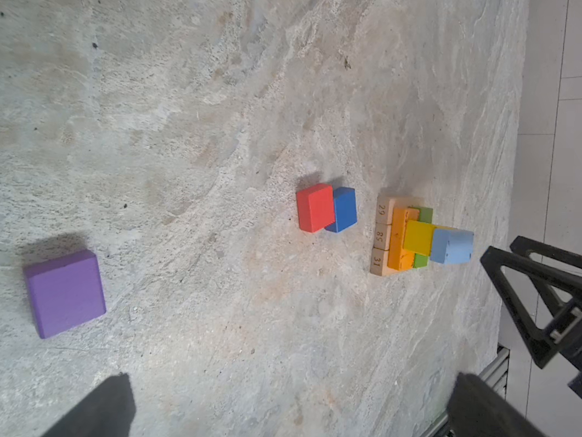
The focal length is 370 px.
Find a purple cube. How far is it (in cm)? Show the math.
Pixel: (63, 281)
Edge pixels: (57, 258), (76, 325)
Span in pixels = √((76 - 57)² + (325 - 258)²) = 70 px
Actual span ≈ 3.2 cm
Depth = focal length · actual span / span in pixels = 370 · 3.2 / 70 = 16.9 cm
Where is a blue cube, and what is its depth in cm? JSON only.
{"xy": [345, 210], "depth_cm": 32.2}
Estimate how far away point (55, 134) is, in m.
0.18
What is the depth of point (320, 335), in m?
0.34
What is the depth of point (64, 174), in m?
0.18
